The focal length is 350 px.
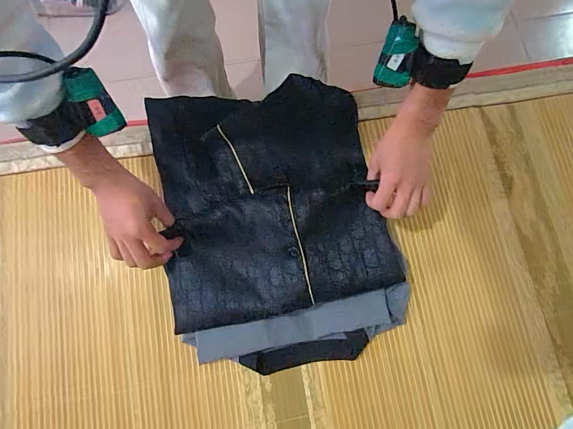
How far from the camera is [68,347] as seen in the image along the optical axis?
538mm

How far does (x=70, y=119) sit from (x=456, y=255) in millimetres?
575

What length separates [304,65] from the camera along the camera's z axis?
77.2 cm

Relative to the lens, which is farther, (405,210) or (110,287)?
(110,287)

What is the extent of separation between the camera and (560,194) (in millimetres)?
596

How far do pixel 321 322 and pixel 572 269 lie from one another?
42.0 centimetres

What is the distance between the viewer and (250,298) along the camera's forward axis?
500 millimetres

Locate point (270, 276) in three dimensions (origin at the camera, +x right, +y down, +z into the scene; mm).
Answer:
(-23, 88, 499)

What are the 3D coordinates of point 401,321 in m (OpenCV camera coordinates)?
(0.176, 0.164, 0.536)

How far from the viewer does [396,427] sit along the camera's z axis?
520 mm

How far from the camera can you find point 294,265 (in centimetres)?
49.1

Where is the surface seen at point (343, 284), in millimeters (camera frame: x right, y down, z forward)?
(82, 102, 509)

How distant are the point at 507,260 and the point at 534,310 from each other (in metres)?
0.086

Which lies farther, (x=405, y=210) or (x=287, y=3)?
(x=287, y=3)

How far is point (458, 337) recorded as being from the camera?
0.547m

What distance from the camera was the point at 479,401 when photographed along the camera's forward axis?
1.723 ft

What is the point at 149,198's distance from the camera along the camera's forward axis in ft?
1.566

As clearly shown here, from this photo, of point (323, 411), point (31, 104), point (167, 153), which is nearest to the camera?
point (31, 104)

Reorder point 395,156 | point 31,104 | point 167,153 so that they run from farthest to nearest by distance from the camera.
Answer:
1. point 167,153
2. point 395,156
3. point 31,104

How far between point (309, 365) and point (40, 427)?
0.399m

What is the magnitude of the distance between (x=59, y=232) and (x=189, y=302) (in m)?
0.257

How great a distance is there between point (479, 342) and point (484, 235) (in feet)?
0.561

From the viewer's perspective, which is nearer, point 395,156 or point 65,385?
point 395,156
